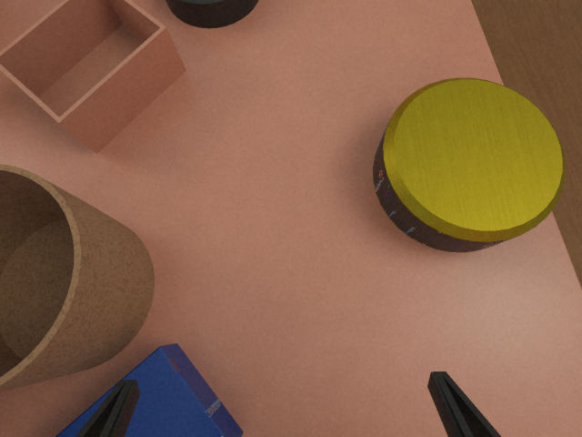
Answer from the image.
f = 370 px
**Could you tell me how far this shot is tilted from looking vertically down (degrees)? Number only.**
16

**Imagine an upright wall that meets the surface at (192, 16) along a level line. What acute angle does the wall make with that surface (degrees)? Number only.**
0

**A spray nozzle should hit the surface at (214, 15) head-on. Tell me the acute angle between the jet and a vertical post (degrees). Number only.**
90

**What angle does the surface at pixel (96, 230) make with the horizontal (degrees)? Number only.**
90

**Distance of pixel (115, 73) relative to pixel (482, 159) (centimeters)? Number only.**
18.5

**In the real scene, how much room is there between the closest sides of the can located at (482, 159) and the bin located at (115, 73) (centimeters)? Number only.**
12.7

